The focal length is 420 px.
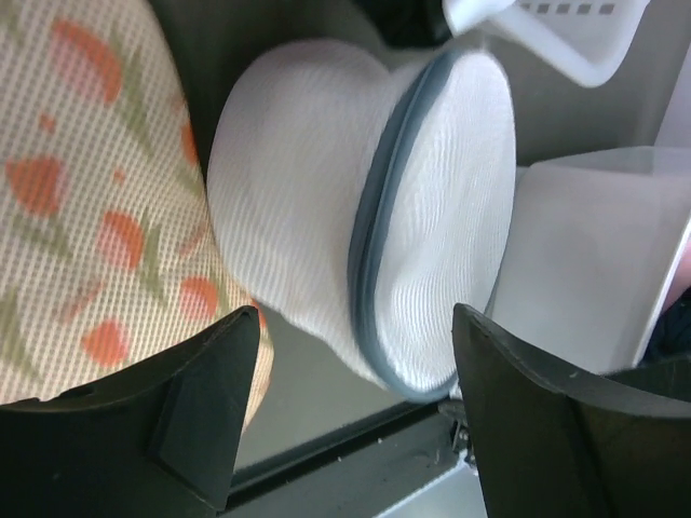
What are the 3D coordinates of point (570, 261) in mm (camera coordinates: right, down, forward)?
(193, 2, 368)

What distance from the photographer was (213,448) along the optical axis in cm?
10.2

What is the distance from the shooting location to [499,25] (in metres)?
0.203

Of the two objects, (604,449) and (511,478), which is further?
(511,478)

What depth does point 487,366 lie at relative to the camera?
0.107 meters

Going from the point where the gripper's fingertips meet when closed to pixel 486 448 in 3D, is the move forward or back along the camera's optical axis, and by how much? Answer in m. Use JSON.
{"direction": "back", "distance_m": 0.040}

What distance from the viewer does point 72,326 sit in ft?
0.589

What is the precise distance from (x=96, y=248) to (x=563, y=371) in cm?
18.3

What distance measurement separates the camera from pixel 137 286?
0.195 metres

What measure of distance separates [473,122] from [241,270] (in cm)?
12.7

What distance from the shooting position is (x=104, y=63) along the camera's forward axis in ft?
0.536

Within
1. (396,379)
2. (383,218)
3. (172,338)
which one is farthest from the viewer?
(172,338)

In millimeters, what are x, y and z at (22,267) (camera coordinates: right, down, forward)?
(-129, 3, 164)

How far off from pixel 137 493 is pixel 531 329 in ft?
1.344

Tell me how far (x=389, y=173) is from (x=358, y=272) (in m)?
0.037

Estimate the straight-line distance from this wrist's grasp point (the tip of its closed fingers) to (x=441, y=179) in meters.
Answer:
0.062

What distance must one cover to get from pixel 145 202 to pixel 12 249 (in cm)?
5.3

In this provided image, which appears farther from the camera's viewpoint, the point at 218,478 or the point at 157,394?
the point at 218,478

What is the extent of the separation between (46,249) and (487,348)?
0.171m

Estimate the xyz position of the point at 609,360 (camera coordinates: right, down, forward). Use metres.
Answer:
(0.215, 0.084, 0.348)

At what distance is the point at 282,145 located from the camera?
175 mm

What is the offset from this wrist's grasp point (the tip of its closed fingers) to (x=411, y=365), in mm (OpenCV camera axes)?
(25, 26, 31)

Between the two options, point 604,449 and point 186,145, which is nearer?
point 604,449

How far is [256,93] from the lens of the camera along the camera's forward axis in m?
0.191

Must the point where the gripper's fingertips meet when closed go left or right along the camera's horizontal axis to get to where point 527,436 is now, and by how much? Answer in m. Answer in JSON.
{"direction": "right", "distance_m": 0.034}

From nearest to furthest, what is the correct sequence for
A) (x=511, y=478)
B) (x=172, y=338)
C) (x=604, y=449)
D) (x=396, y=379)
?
(x=604, y=449)
(x=511, y=478)
(x=396, y=379)
(x=172, y=338)

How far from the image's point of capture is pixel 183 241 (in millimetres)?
210
